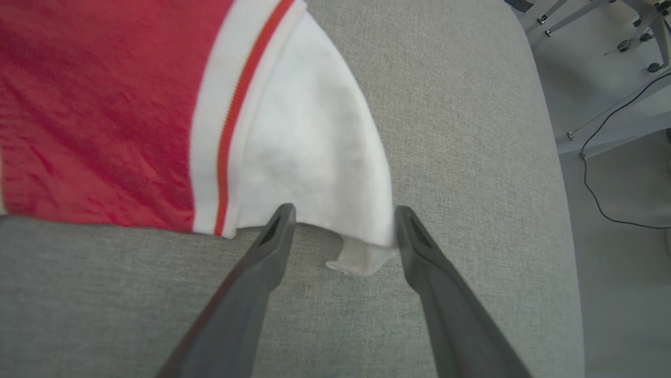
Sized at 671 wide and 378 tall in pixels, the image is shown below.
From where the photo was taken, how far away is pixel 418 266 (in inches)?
3.20

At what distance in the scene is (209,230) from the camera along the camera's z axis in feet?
0.347

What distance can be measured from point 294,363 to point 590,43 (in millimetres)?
2084

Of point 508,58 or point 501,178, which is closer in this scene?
point 501,178

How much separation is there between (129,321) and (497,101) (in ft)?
0.884

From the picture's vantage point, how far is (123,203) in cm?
9.5

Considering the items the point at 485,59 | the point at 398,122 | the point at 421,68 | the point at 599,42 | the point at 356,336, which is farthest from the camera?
the point at 599,42

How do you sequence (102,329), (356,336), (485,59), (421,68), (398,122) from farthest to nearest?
(485,59) → (421,68) → (398,122) → (356,336) → (102,329)

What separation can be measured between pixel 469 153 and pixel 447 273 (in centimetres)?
12.9

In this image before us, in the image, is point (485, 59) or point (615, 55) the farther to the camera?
point (615, 55)

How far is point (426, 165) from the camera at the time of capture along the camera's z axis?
0.158 metres

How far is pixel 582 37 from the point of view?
1.326 m

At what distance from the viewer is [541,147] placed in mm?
218

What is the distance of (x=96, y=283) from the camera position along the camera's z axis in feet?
0.297

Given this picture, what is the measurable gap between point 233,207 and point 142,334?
2.24 inches

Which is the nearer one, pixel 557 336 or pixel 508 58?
pixel 557 336

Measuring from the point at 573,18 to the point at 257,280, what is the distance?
1734mm

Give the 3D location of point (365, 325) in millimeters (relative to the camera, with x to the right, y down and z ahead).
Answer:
(14, 66, 123)

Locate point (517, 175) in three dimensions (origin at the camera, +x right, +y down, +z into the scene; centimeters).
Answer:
(13.8, -1.0, 19.2)

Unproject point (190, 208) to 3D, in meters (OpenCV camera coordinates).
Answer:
(-0.058, 0.008, 0.102)

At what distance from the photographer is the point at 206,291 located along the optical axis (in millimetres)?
103

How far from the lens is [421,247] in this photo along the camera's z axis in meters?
0.083

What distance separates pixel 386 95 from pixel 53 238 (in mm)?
170
